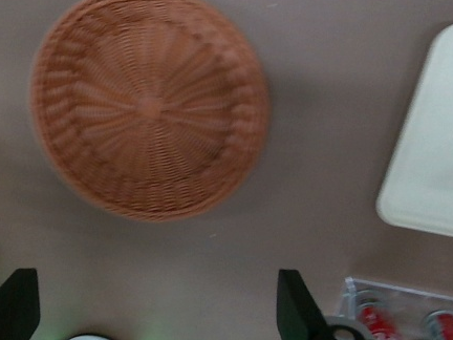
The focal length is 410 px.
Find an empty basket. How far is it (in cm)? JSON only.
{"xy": [149, 103], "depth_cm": 53.7}
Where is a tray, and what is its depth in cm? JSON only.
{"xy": [451, 141], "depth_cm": 50.0}
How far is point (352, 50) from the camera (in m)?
0.484
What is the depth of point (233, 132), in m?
0.521
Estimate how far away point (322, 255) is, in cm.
58.5
